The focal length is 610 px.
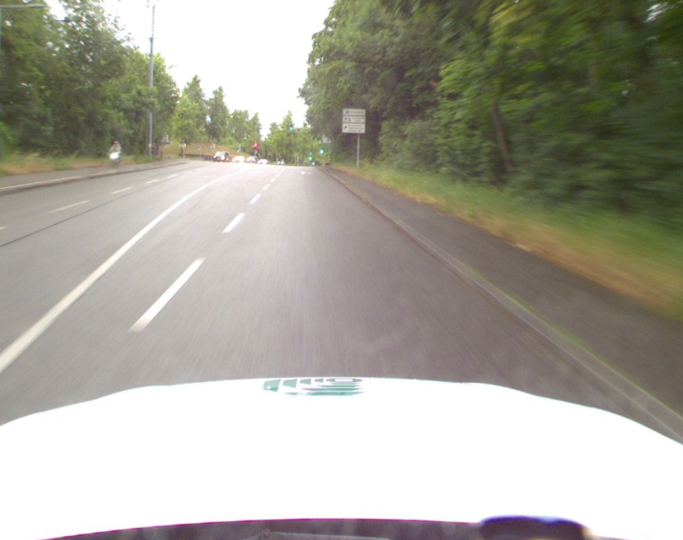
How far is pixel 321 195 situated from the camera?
1928 cm

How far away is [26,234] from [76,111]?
3118 centimetres

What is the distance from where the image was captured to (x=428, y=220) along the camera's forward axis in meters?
12.0

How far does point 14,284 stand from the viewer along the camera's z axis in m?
6.78

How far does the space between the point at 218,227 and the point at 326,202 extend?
5.90 meters

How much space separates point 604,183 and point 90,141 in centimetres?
4305

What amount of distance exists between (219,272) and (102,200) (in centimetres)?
1078

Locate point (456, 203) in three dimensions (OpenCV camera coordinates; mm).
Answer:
(2423, -1441, 13297)

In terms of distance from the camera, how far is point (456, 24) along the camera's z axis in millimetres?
10678

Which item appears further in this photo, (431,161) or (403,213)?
(431,161)

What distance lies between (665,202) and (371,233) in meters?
4.52

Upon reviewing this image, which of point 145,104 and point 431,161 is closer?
point 431,161

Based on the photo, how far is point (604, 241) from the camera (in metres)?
7.34

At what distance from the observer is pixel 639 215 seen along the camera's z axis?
27.8 feet

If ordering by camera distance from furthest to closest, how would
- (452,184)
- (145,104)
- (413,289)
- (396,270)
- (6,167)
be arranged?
(145,104) → (6,167) → (452,184) → (396,270) → (413,289)

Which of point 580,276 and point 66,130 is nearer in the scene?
point 580,276

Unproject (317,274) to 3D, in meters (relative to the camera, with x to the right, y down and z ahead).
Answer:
(-0.32, 0.03, 7.50)

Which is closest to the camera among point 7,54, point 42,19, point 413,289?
point 413,289

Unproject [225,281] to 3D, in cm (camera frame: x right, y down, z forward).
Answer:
(-136, 10, 713)

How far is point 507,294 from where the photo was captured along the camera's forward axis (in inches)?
239

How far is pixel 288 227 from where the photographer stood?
38.4 ft

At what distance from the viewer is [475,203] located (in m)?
12.2

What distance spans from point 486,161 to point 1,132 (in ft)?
78.3
